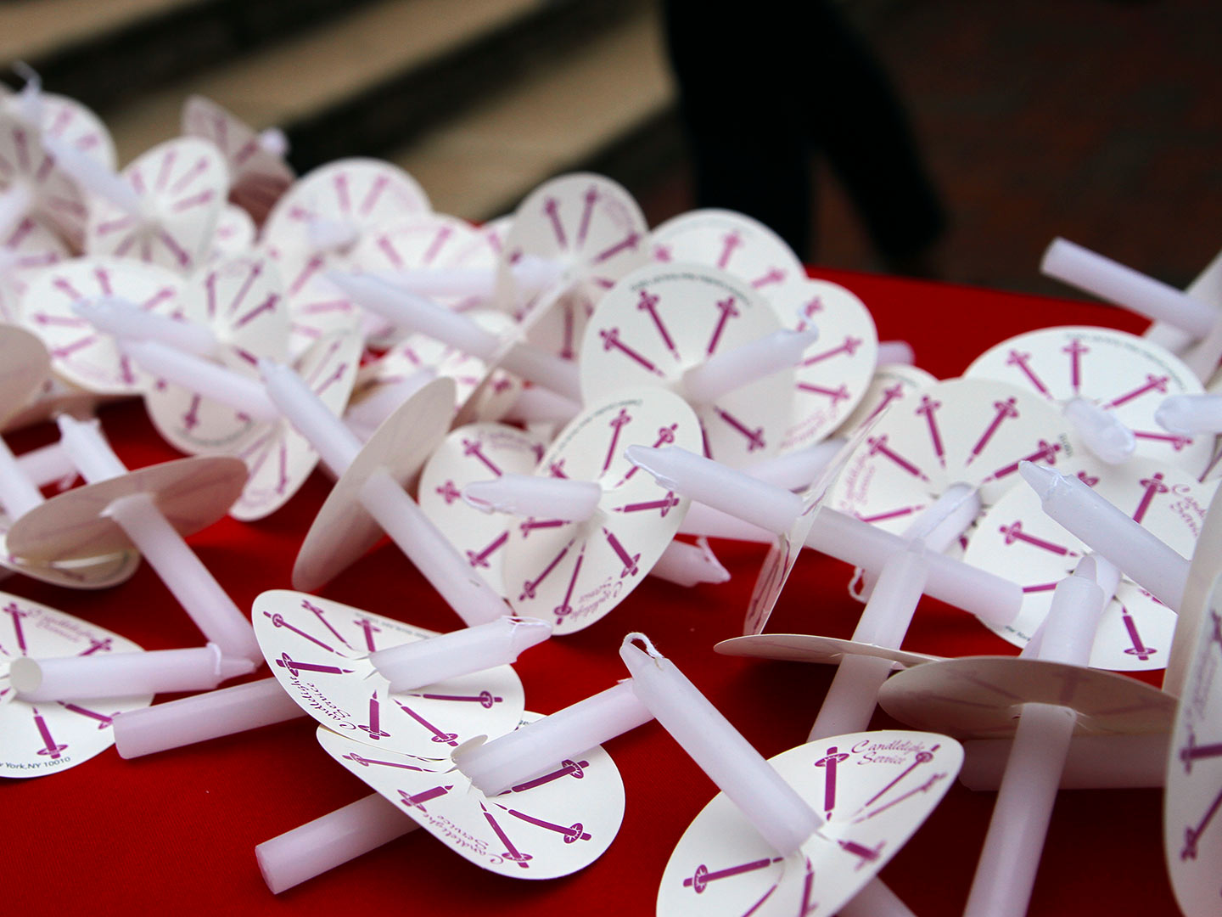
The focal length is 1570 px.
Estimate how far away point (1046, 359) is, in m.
0.472
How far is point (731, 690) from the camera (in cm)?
40.8
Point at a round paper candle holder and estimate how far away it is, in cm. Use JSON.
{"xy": [362, 688], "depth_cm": 39.0}
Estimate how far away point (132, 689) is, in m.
0.417
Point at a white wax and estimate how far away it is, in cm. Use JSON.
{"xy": [824, 531], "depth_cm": 40.2}
